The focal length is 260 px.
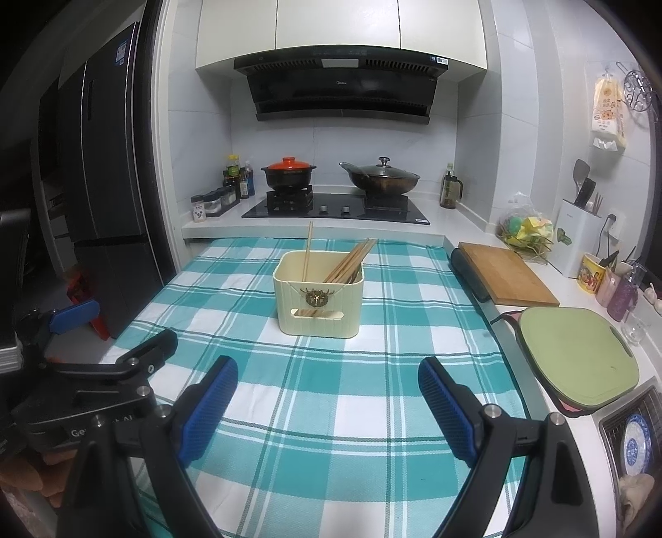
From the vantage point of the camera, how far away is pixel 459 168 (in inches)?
43.85

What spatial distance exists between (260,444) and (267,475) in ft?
0.17

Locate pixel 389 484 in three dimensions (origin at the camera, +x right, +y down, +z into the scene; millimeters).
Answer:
(80, 256, 246)

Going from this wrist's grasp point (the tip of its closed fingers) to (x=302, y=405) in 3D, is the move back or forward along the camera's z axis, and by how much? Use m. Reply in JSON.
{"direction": "forward", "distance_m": 0.230}

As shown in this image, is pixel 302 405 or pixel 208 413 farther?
pixel 302 405

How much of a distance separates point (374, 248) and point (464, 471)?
0.71m

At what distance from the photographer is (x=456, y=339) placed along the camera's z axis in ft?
1.54

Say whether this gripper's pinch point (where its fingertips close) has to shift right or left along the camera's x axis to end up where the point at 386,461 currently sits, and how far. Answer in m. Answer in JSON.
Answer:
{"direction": "right", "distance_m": 0.079}

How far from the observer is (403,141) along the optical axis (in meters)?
1.16

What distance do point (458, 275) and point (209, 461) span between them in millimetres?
771

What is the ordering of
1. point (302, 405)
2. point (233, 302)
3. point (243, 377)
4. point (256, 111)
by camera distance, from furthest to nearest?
point (256, 111) → point (233, 302) → point (243, 377) → point (302, 405)

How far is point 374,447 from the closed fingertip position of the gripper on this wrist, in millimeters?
260

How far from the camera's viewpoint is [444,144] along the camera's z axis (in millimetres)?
1122

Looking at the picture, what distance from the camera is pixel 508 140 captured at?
0.66m

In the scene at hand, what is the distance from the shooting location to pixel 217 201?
1011mm

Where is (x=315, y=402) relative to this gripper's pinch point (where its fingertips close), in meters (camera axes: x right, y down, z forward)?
(-0.019, 0.144, 0.236)

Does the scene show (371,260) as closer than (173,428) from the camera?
No

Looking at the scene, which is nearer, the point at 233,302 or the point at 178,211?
the point at 233,302

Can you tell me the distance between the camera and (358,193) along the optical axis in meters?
1.31

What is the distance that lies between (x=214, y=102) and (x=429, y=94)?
1.05 metres

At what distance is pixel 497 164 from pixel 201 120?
4.212 feet

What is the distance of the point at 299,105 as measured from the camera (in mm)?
1019

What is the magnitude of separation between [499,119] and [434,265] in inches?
26.04

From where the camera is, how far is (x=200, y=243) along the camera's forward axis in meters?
0.96

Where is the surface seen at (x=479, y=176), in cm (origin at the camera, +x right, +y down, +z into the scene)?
(67.4, -48.4, 89.8)

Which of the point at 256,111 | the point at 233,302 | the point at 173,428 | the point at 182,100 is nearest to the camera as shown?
the point at 173,428

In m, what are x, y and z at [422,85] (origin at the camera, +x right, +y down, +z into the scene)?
(0.436, -0.919, 0.831)
